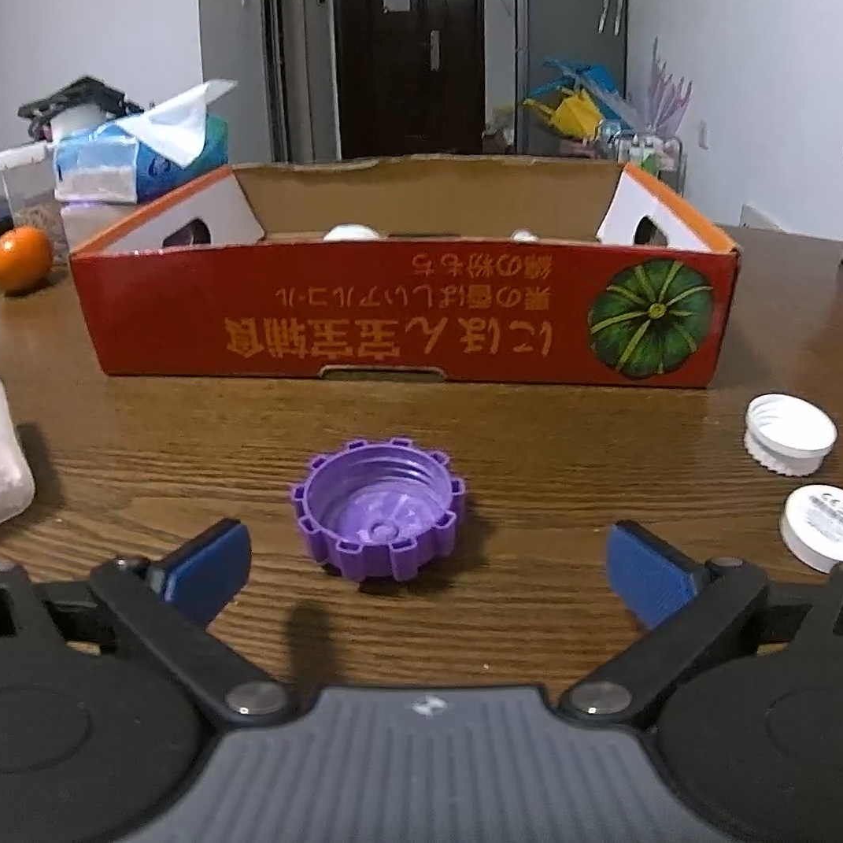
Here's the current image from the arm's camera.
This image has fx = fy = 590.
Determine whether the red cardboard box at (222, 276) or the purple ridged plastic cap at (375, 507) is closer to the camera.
Closer: the purple ridged plastic cap
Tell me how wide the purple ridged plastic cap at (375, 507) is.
My estimate is 2.1 inches.
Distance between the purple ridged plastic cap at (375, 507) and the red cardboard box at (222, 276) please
I'd say 5.2 inches.
